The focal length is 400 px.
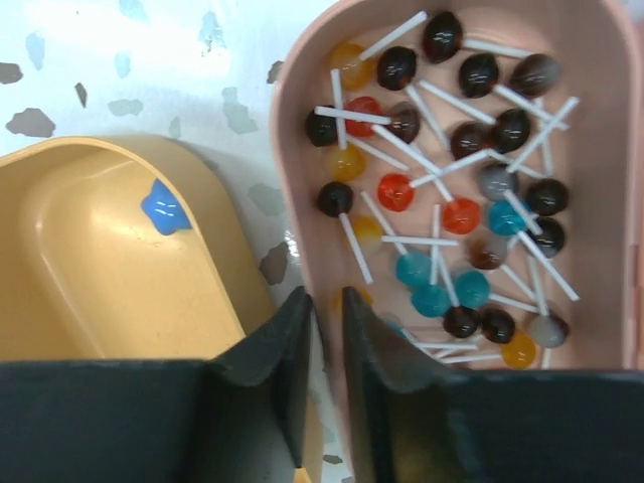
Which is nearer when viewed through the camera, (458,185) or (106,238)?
(458,185)

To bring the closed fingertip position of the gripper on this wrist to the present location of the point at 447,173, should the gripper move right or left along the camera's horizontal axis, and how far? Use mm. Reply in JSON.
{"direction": "right", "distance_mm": 45}

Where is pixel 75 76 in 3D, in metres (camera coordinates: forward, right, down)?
(0.157, -0.102, -0.069)

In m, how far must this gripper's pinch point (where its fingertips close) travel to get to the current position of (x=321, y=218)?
0.029

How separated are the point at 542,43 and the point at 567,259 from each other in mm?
76

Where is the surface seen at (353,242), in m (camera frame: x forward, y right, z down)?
(0.155, 0.009, -0.002)

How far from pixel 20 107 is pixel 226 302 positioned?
124mm

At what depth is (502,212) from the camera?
0.473 ft

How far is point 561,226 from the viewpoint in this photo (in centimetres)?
14.4

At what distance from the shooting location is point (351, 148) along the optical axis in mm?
146

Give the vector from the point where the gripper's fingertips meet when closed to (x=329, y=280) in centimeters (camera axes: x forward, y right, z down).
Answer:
(0.4, 0.1, -0.5)

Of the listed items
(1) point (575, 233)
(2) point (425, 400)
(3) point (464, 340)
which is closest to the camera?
(2) point (425, 400)

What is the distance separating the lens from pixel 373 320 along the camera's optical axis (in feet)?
0.351

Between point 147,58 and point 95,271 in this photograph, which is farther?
point 95,271

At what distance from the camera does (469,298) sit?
0.156 meters

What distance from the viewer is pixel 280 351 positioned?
0.087 metres

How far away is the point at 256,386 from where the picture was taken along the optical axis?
60 mm

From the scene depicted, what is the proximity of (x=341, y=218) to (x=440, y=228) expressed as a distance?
0.039 meters

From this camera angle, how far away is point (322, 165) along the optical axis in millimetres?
149

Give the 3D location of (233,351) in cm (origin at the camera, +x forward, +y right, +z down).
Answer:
(8.6, -2.1, 2.3)

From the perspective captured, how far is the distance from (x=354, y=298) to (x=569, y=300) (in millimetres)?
89

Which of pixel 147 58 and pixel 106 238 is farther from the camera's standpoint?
pixel 106 238

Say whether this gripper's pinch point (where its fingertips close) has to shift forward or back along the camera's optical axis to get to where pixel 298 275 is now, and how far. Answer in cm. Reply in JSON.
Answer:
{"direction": "forward", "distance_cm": 2.7}

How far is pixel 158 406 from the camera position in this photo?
0.114 feet

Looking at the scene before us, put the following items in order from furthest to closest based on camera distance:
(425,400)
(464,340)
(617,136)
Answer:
(464,340) → (617,136) → (425,400)

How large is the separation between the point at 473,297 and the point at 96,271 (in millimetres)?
167
